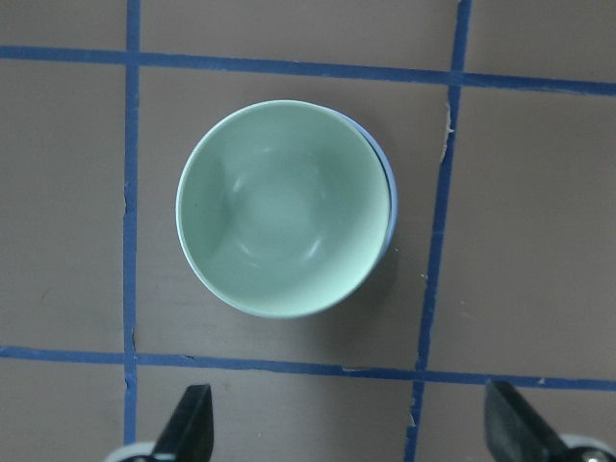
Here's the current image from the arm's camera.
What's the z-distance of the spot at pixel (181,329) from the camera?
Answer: 365 millimetres.
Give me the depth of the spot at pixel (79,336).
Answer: 366 millimetres.
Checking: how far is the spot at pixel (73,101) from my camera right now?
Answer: 337 millimetres.
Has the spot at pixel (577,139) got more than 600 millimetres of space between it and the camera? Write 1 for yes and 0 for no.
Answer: 0
